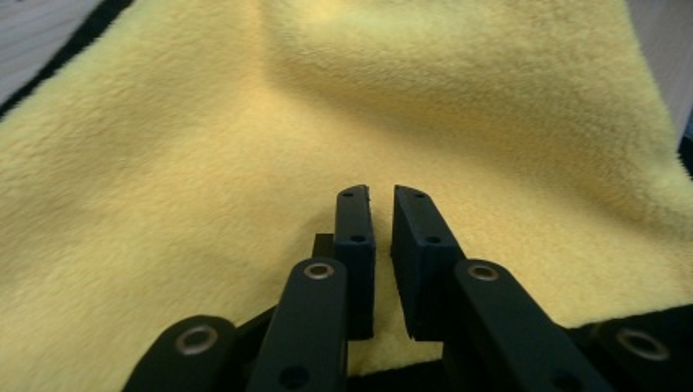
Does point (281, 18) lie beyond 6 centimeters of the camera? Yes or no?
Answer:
Yes
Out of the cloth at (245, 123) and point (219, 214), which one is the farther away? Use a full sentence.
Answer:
Seen from the camera, of the cloth at (245, 123) and point (219, 214) the further one is the cloth at (245, 123).
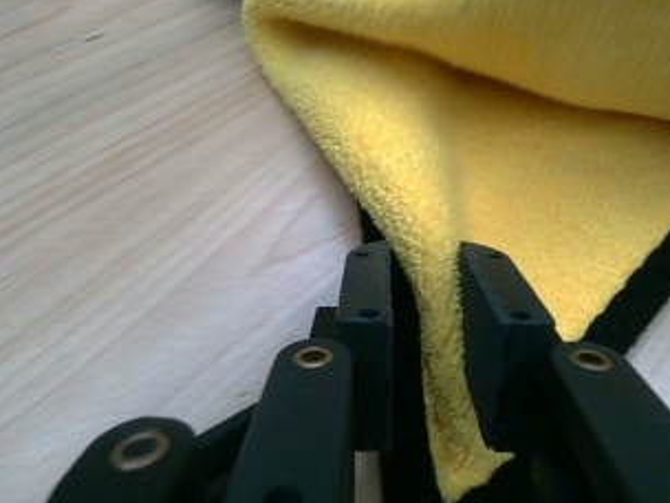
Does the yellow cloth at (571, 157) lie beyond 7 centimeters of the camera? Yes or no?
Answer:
Yes
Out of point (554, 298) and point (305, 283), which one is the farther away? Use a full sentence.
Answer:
Seen from the camera, of point (554, 298) and point (305, 283) the further one is point (305, 283).
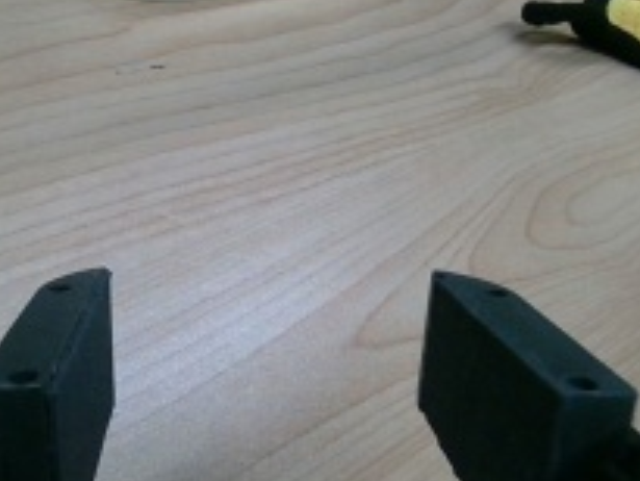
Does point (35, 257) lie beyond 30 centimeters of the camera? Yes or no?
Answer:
No
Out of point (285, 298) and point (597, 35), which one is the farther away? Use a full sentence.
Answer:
Seen from the camera, of point (285, 298) and point (597, 35) the further one is point (597, 35).
